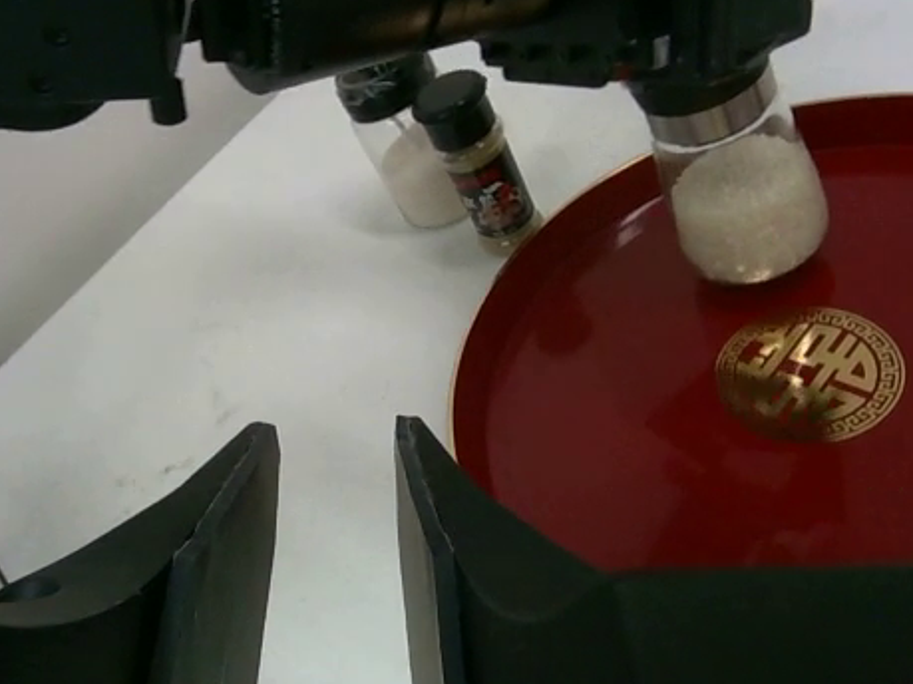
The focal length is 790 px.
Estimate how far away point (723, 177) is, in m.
0.318
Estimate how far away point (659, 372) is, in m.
0.358
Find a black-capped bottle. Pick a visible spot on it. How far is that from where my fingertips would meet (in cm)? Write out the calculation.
Where the fingertips would meet: pixel (335, 436), depth ≈ 14.9 cm
Black-capped bottle: pixel (452, 110), depth ≈ 39.5 cm
Forward = object depth - fingertip depth = 39.5 - 14.9 = 24.6 cm
Right of the fingertips ≈ 5.1 cm
Down from the fingertips ≈ -13.3 cm
Total distance = sqrt(forward^2 + right^2 + down^2) = sqrt(24.6^2 + 5.1^2 + (-13.3)^2) = 28.4 cm
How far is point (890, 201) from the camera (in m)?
0.359
